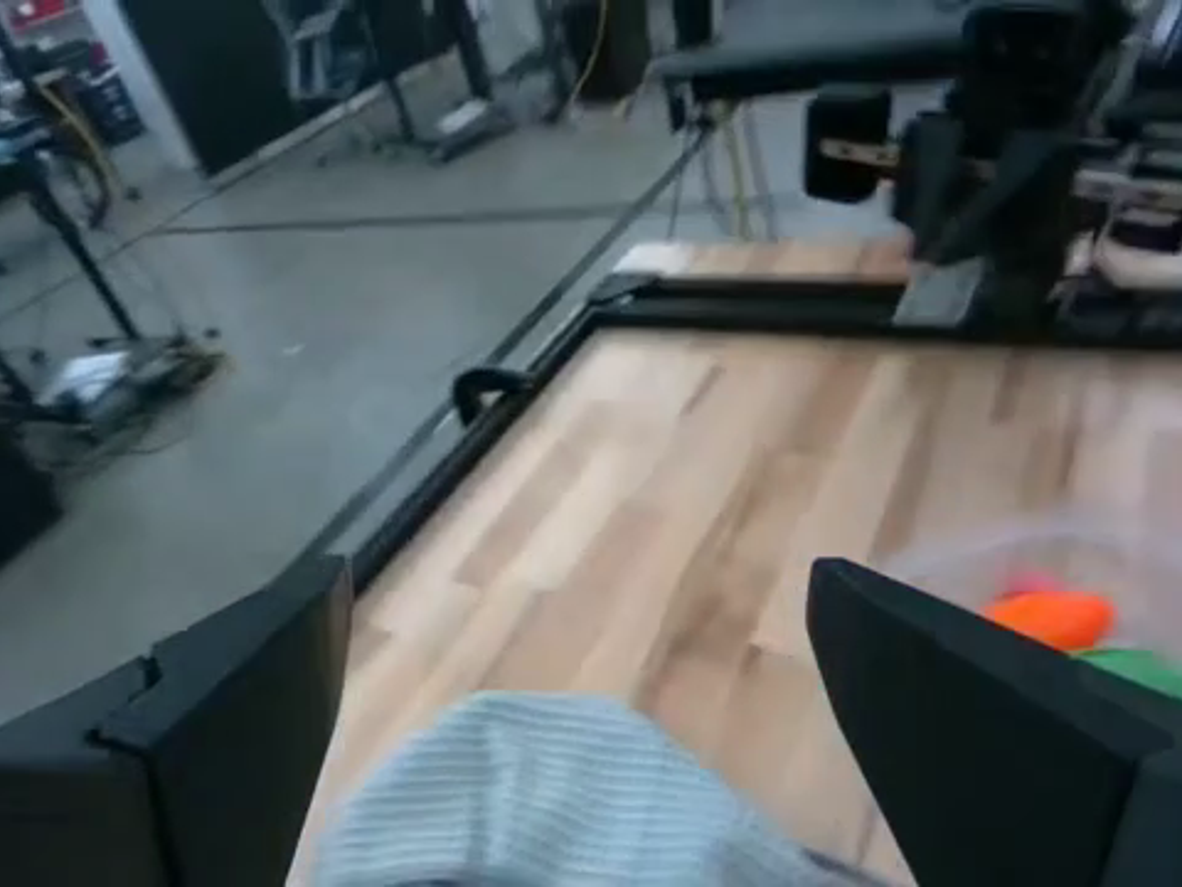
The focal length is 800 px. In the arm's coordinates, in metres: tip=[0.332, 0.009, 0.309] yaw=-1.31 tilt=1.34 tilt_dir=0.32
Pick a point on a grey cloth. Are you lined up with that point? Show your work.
Grey cloth: at (542, 792)
Spot straight below the gripper: below the image
Error right in the image ≈ -0.065 m
Error up in the image ≈ 0.185 m
Image right, in the arm's axes = (cos(yaw), sin(yaw)) = (cos(-1.31), sin(-1.31)) = (0.258, -0.966)
Image up, in the arm's axes = (-sin(yaw), cos(yaw)) = (0.966, 0.258)
Move = error right · image right + error up · image up = -0.065 · (0.258, -0.966) + 0.185 · (0.966, 0.258) = (0.162, 0.111) m
Target = tip + move = (0.332, 0.009) + (0.162, 0.111) = (0.494, 0.120) m
Distance to move = √(0.162² + 0.111²) = 0.196 m
Lined up (within 0.02 m)? 0.196 ≥ 0.02, so no
